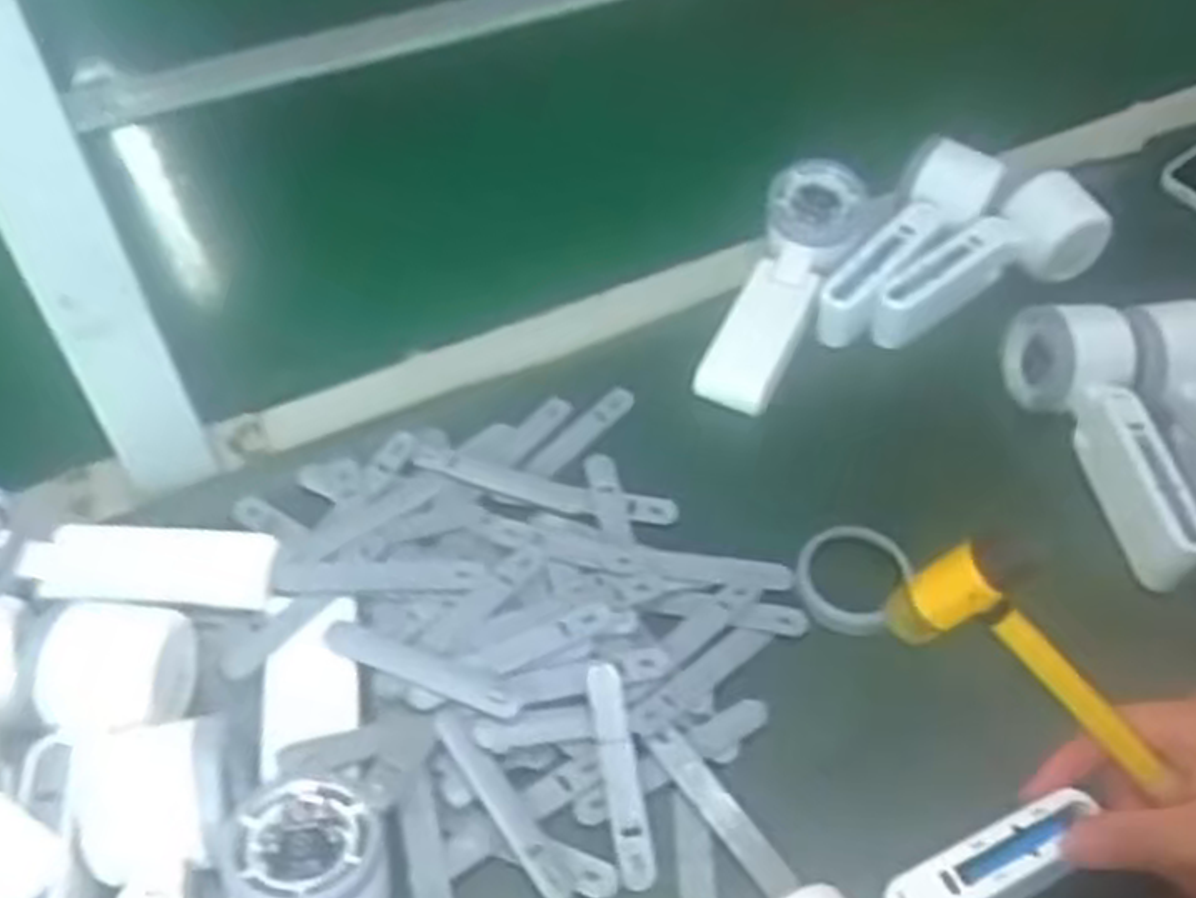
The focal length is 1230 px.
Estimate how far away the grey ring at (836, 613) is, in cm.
61.8
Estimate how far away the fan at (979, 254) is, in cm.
73.8
